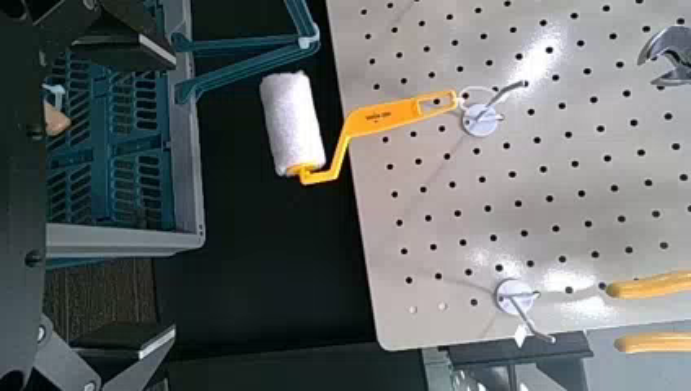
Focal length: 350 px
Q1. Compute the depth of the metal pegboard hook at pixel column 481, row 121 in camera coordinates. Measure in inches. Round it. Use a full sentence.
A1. In this image, the depth of the metal pegboard hook at pixel column 481, row 121 is roughly 14 in.

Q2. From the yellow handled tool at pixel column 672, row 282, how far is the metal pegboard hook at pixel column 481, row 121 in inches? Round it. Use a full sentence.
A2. The distance of the yellow handled tool at pixel column 672, row 282 from the metal pegboard hook at pixel column 481, row 121 is about 8 in.

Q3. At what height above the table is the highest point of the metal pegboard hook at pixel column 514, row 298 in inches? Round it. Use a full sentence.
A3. The top of the metal pegboard hook at pixel column 514, row 298 is 3 in above the table.

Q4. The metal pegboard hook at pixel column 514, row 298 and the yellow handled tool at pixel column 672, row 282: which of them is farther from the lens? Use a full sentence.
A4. Out of the metal pegboard hook at pixel column 514, row 298 and the yellow handled tool at pixel column 672, row 282, the one further from the camera is the metal pegboard hook.

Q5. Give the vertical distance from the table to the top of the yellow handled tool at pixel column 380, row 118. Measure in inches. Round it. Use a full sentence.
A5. The top of the yellow handled tool at pixel column 380, row 118 is 4 in above the table.

